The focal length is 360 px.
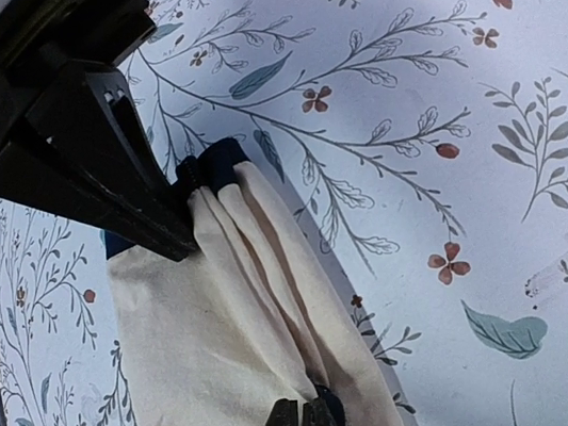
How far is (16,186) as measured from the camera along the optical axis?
3.38 inches

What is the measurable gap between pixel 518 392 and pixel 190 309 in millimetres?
116

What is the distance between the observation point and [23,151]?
0.083 meters

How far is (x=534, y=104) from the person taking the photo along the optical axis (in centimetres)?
10.3

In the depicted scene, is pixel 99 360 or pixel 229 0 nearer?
pixel 99 360

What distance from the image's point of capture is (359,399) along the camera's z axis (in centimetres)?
9.8

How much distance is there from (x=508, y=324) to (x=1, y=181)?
15.3 cm

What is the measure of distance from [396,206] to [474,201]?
0.026 m

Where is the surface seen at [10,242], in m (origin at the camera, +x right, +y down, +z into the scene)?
(-0.227, 0.022, 0.241)

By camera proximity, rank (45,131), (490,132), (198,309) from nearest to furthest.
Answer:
1. (45,131)
2. (490,132)
3. (198,309)

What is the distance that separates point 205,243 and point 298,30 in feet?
0.364

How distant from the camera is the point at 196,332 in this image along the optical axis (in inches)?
4.97

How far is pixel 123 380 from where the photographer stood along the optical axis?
14.5cm

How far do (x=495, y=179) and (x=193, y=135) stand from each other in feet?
0.434

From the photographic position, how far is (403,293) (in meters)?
0.106

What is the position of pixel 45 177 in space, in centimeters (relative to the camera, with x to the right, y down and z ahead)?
(-6.9, -1.1, 9.0)

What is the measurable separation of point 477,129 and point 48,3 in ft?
0.457

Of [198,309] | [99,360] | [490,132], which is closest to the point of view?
[490,132]

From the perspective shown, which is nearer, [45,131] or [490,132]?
[45,131]

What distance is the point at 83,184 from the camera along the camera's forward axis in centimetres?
9.9

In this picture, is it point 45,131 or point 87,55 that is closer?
point 45,131

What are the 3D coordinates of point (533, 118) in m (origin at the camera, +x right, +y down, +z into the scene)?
(0.086, -0.033, 0.102)

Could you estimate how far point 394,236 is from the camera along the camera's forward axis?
0.113 metres
